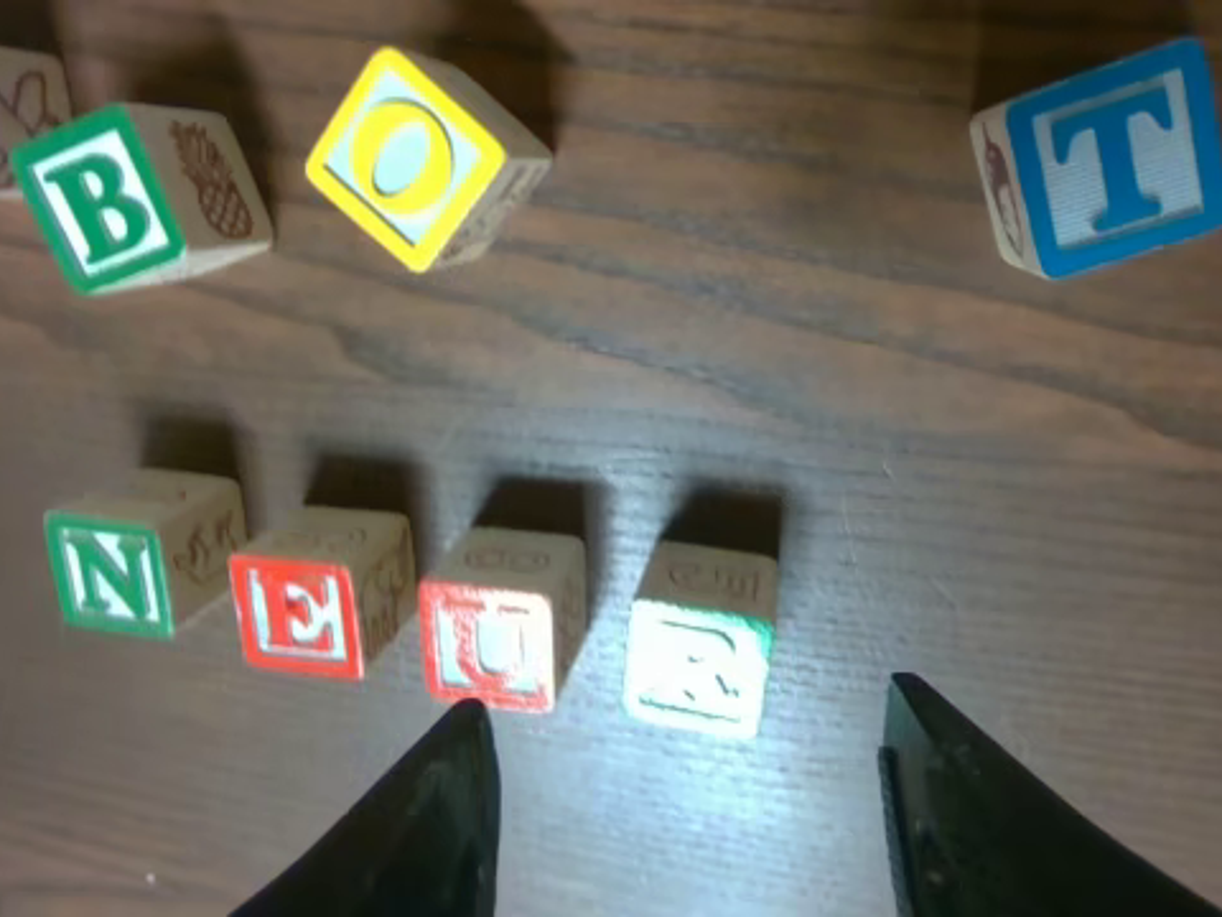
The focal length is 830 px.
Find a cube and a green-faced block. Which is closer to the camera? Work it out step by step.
Cube: pixel (1101, 149), depth ~ 13.2 cm
Green-faced block: pixel (706, 597), depth ~ 17.5 cm
Compare the depths: 13.2 < 17.5
Closer to the camera: cube
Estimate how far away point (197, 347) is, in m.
0.202
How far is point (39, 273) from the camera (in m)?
0.203
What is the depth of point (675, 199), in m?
0.174
